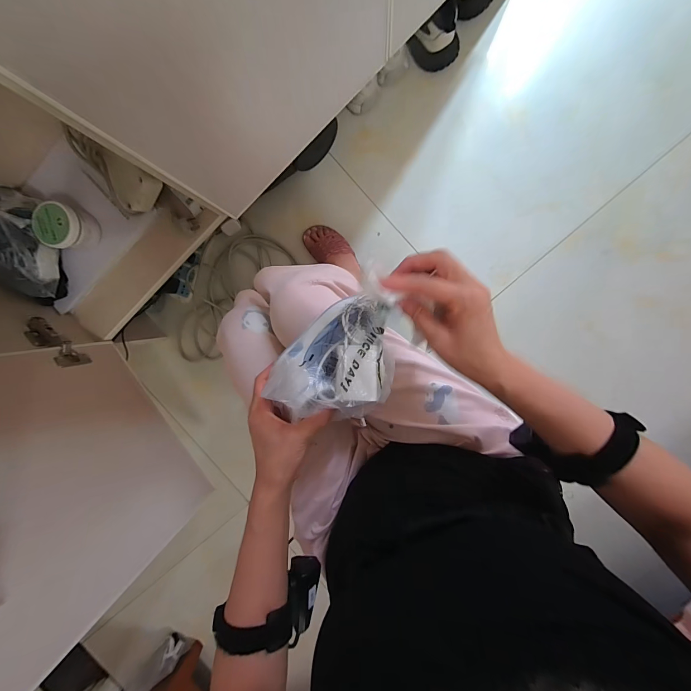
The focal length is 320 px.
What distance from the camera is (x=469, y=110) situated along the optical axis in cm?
71.9

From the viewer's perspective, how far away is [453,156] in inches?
28.96

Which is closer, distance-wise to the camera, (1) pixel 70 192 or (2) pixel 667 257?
(1) pixel 70 192

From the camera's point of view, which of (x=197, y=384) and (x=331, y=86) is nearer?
(x=331, y=86)

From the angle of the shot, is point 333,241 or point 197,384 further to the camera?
point 197,384

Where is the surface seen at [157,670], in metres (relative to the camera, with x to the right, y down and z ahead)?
(-0.542, 0.935, 0.913)

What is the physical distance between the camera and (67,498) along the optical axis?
43.4cm

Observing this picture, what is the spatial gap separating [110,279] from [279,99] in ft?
1.581

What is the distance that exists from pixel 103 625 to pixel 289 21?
155.2 centimetres

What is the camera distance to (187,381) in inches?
35.28

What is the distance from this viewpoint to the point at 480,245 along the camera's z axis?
2.445 ft

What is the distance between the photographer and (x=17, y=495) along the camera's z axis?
36.9cm

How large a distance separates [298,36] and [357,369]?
1.385ft

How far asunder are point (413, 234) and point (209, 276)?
0.534m

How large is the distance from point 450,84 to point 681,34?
0.498 metres

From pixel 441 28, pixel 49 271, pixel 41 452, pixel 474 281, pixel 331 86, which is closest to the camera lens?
pixel 474 281

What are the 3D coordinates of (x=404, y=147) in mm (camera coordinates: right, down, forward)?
(152, -507, 810)

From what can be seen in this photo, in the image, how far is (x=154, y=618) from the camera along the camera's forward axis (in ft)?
3.399

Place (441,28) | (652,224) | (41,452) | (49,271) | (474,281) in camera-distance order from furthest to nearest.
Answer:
(652,224) > (441,28) > (49,271) > (41,452) > (474,281)

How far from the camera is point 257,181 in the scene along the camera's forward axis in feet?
1.901

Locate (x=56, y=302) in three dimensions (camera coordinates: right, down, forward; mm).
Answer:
(-598, -88, 657)

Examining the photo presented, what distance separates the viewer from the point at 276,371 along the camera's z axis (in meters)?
0.321

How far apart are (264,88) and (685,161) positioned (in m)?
0.849
